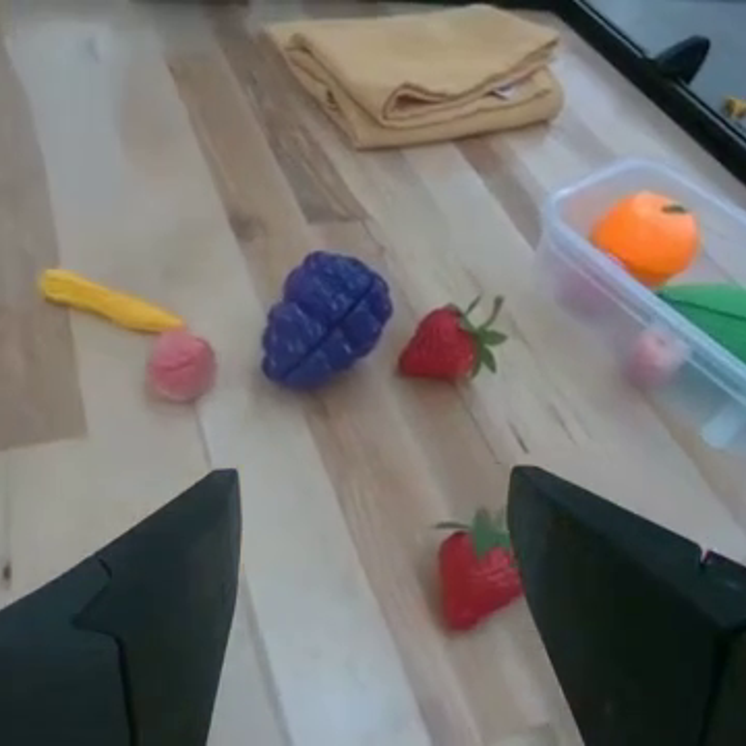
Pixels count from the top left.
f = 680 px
Input: Which side edge, right or left, could the orange fruit @ (645, 231) reach with the shorter sideways trip?
Output: right
Input: Which statement about distance from the camera is false: the strawberry @ (479, 570) is nearer or the orange fruit @ (645, 231) is nearer?
Output: the orange fruit is nearer
Input: Which side of the orange fruit @ (645, 231) do I nudge, left or right, so it ends up closer to the middle of the image?
Output: right
Input: In top-left-origin pixel coordinates, would checking whether the y of the strawberry @ (479, 570) is below the y of the orange fruit @ (645, 231) numerically return true?
Output: no
